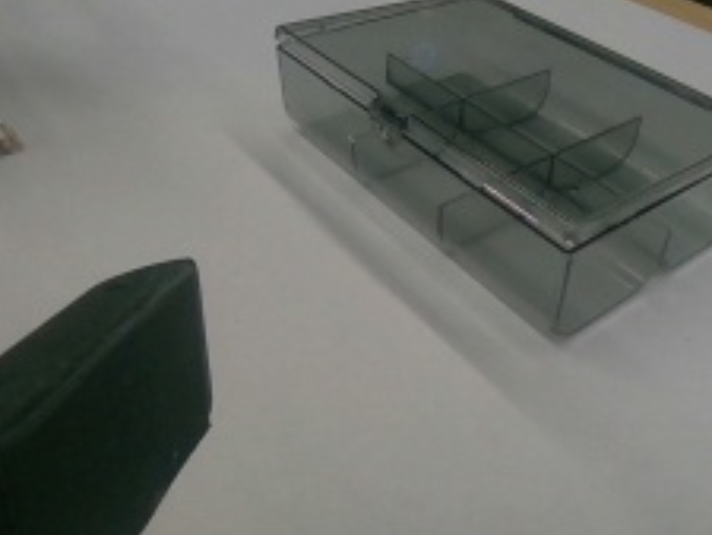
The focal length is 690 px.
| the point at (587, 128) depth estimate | 0.33m |
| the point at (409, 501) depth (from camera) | 0.19m |
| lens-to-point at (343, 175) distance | 0.31m |
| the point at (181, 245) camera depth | 0.28m |
